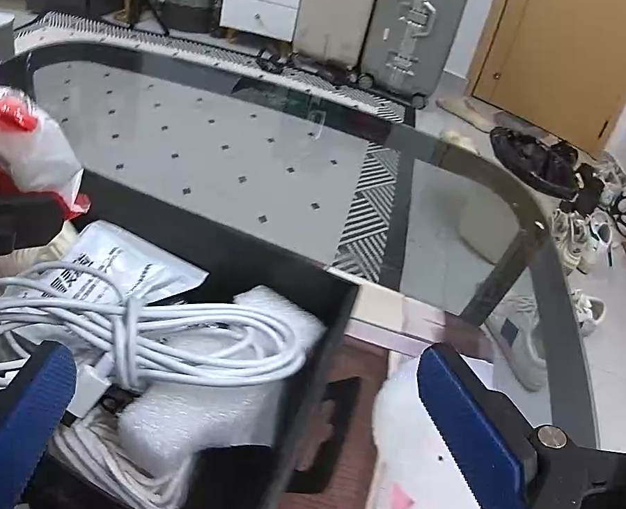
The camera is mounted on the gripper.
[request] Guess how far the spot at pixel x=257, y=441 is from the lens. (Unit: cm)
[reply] Around 14.5 cm.
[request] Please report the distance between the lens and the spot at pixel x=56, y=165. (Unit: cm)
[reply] Roughly 11.3 cm from the viewpoint.
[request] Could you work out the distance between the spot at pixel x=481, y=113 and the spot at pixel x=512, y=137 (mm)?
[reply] The distance is about 1015 mm.
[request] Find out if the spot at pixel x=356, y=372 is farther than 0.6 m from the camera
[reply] No
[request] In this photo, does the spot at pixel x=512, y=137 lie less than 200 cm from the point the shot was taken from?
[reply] Yes
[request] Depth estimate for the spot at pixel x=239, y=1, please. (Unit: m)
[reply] It's roughly 1.604 m from the lens.
